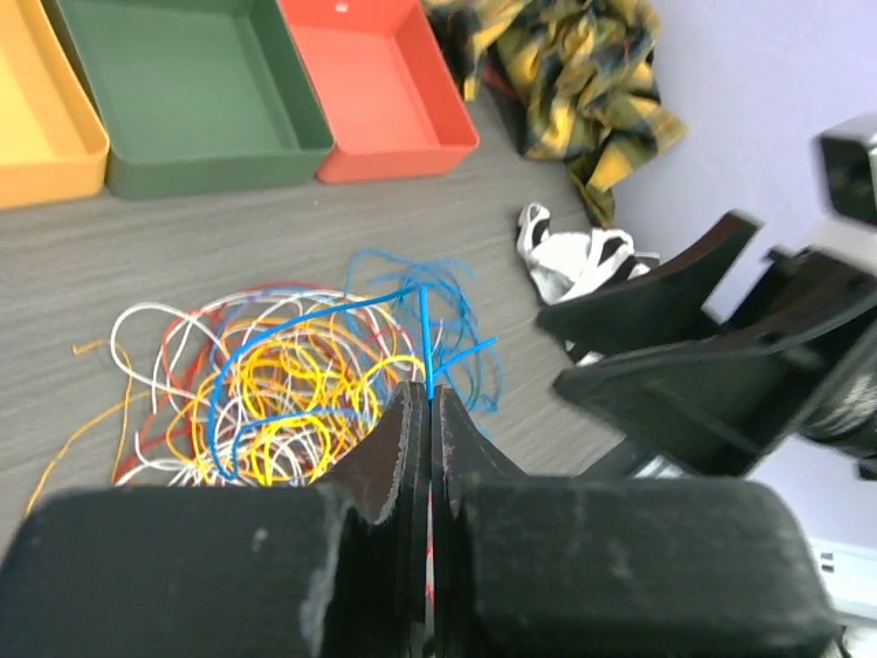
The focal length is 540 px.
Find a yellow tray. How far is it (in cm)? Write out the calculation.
Position in the image: (52, 136)
Opposite edges: (54, 33), (54, 200)
Apparent size = 200 - 33 = 167 px
True size ~ 11.9 cm
Distance from the camera = focal length * true size / apparent size = 540 * 11.9 / 167 = 38.5 cm
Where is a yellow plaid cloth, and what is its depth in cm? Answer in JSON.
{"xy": [573, 55], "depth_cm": 63.2}
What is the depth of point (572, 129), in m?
0.701
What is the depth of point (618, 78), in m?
0.638
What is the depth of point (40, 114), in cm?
40.9
